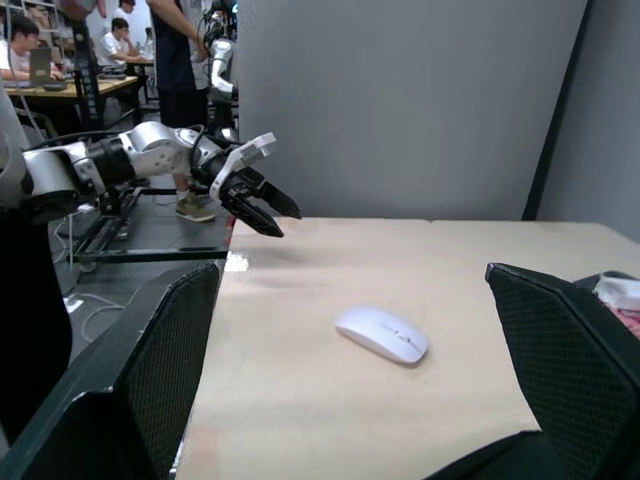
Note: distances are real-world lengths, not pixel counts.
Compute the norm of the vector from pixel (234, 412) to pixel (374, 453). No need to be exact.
around 5 inches
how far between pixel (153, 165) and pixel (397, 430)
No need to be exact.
around 16 inches
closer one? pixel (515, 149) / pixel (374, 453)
pixel (374, 453)
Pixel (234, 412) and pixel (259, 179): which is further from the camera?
pixel (259, 179)
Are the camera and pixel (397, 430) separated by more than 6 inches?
yep
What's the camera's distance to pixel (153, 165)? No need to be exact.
around 19 inches
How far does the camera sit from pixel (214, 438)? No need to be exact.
around 13 inches
